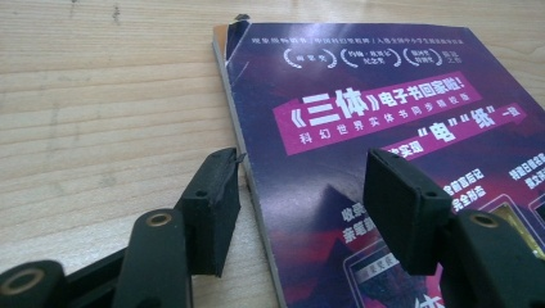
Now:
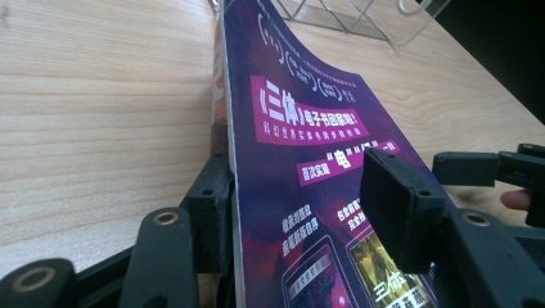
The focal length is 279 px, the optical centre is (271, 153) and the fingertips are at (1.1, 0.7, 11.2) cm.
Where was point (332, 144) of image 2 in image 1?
[426, 118]
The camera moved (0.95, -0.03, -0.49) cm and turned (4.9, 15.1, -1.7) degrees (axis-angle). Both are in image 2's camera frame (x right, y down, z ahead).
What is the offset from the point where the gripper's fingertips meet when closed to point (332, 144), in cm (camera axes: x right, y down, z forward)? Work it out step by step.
Match in image 1: (426, 118)
Lens distortion: small
Without the rotation = (426, 118) rotated by (-4.9, -15.1, 1.7) degrees = (340, 148)
Shift in x = 340 - 332 = 8 px, too small to triangulate
Depth by eye ~ 16.8 cm
Right of the camera = (x - centre x) * depth / focal length = (332 - 271) * 16.8 / 279 = 3.7 cm
Down from the camera = (y - centre y) * depth / focal length = (144 - 153) * 16.8 / 279 = -0.5 cm
From the fingertips = (right, down, depth) - fingertips = (3.7, -0.5, 16.8) - (1.1, 0.7, 11.2) = (2.6, -1.2, 5.6) cm
Is that point where the fingertips would close? no
